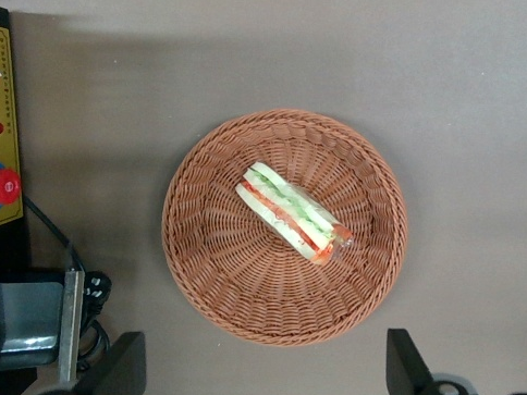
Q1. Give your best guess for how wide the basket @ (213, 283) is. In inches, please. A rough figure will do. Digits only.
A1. 11

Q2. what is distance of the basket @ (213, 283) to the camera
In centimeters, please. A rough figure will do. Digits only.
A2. 54

